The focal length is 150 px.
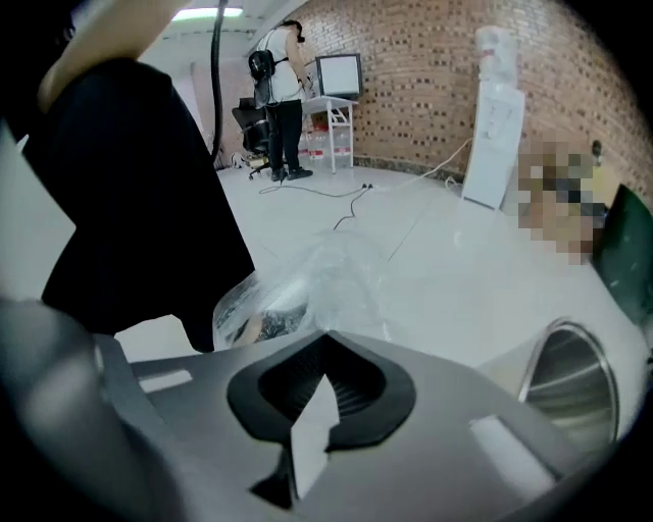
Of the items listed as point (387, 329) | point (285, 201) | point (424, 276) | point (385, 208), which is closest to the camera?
point (387, 329)

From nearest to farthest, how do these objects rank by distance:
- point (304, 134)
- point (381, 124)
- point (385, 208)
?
point (385, 208)
point (381, 124)
point (304, 134)

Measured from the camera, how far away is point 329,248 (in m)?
0.624

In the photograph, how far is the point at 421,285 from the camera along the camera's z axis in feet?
1.458

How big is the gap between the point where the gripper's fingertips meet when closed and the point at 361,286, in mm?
383

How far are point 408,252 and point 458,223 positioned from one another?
43.9 cm

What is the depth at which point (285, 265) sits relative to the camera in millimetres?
571

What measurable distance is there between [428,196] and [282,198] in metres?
1.087

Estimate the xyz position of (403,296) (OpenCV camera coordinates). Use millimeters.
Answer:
(229, 122, 427)

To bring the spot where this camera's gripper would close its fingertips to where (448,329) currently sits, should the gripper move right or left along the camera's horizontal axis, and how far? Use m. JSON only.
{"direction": "right", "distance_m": 0.335}

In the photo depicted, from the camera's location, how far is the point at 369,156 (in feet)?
5.302

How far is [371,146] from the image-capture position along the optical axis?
152.9 centimetres

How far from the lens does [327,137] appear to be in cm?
141.8

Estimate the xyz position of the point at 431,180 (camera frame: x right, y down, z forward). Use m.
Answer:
(0.991, -0.714, 1.224)

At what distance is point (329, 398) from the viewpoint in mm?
264

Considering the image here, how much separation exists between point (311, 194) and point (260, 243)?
0.608 metres

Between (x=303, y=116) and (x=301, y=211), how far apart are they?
1883mm

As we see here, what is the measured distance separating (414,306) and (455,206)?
34.53 inches

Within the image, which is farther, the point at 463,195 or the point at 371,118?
the point at 371,118

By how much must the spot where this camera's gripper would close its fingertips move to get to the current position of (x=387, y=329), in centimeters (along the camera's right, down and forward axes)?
(16.2, 13.9, 25.5)

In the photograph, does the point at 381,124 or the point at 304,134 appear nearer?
the point at 381,124

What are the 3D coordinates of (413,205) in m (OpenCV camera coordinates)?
(0.533, -0.310, 0.854)

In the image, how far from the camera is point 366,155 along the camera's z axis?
1.635 m

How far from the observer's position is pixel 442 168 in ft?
3.879

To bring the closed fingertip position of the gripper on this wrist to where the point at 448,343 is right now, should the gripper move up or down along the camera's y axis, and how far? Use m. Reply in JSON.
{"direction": "down", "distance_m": 0.173}

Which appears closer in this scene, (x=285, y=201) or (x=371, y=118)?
(x=285, y=201)

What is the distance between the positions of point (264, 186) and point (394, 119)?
1530 mm
